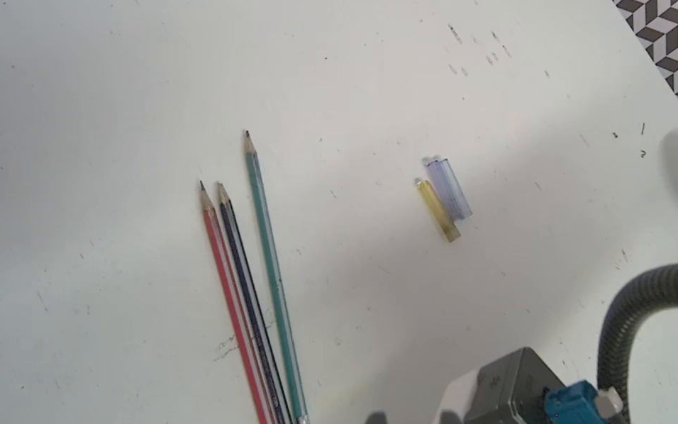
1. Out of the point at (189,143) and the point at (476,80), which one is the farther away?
the point at (476,80)
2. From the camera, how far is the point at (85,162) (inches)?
11.4 inches
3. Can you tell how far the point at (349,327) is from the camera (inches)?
12.4 inches
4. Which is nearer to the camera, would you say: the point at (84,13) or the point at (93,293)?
the point at (93,293)
